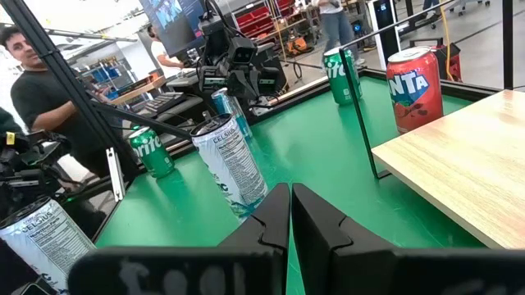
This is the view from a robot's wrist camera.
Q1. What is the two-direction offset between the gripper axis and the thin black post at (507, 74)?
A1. right 30.1 centimeters, up 2.7 centimeters

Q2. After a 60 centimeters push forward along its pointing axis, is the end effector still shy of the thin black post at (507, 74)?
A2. no

